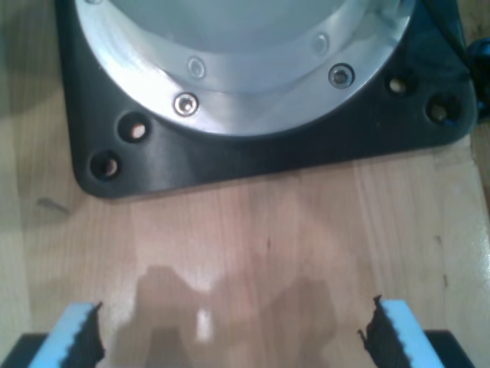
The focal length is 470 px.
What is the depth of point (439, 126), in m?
0.16
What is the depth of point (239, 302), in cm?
16.9
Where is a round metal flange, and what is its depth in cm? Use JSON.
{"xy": [259, 78], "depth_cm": 12.2}
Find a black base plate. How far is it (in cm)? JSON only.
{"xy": [380, 123], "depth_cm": 16.4}
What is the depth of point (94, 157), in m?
0.17
